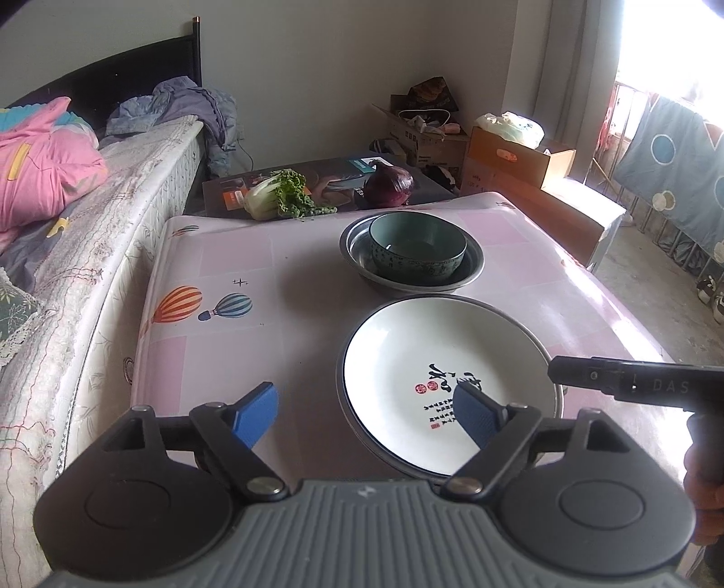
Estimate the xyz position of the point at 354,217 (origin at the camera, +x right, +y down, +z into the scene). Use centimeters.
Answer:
(-1.7, -14.2, 51.8)

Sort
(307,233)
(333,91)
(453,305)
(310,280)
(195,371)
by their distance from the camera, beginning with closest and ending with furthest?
1. (195,371)
2. (453,305)
3. (310,280)
4. (307,233)
5. (333,91)

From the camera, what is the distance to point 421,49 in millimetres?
1443

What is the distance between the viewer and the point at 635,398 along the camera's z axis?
0.140 metres

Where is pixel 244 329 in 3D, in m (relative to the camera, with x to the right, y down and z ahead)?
(-0.125, 0.022, 0.337)

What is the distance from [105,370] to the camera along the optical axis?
0.349 metres

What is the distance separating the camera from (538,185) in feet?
2.996

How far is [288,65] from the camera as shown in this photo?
4.447ft

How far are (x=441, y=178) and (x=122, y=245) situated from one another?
4.593ft

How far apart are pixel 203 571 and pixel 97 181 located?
0.823 m

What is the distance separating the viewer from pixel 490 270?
1.441ft

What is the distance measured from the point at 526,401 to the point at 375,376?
0.455 feet

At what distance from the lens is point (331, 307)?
1.205 feet

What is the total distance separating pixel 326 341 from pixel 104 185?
2.114 feet

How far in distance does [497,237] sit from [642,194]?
2147mm

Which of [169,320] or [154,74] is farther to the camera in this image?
[154,74]

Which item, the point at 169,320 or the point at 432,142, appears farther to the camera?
the point at 432,142

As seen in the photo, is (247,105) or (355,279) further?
(247,105)

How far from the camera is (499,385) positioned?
0.959 ft

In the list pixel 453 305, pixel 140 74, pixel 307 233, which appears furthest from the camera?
pixel 140 74

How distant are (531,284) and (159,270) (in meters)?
0.524

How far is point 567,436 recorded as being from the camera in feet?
0.252

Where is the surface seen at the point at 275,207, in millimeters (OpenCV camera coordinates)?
(-158, -178, 568)
